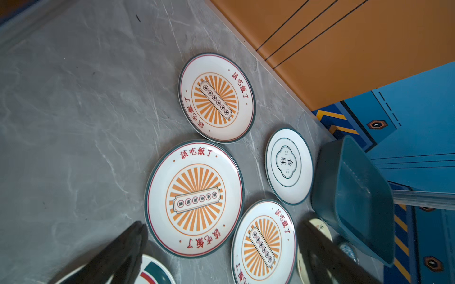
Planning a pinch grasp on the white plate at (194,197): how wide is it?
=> roughly 178 millimetres
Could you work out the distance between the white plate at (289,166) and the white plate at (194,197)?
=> roughly 263 millimetres
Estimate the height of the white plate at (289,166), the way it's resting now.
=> roughly 16 millimetres
